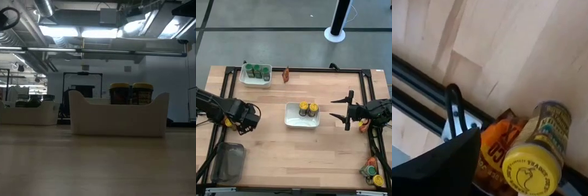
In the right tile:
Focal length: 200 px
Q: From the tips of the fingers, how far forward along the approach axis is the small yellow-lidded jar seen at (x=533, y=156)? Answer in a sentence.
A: Depth-wise, along the approach, the small yellow-lidded jar seen at (x=533, y=156) lies in front of the fingers by 1.5 in.
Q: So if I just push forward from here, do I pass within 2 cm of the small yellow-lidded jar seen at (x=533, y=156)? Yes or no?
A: No.
